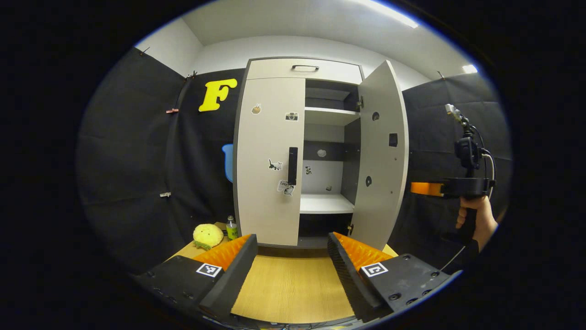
Prompt: Estimate how far from the lens the pale grey double-door shoe cabinet at (302, 69) is. Report lengths in metres. Format: JSON
Response: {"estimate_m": 0.503}

Prompt: For the small green bottle at (231, 228) and the spot at pixel (276, 222), whose distance to the camera is larger? Format: JSON
Response: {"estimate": "small green bottle at (231, 228)"}

Prompt: Could you work out the distance between the pale grey double-door shoe cabinet at (302, 69) and the small green bottle at (231, 228) in metres? Format: JSON
Response: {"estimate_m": 0.959}

Prompt: I'd like the distance from the camera to the yellow plush toy at (208, 235). Report lengths in metres. Format: JSON
Response: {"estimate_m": 0.640}

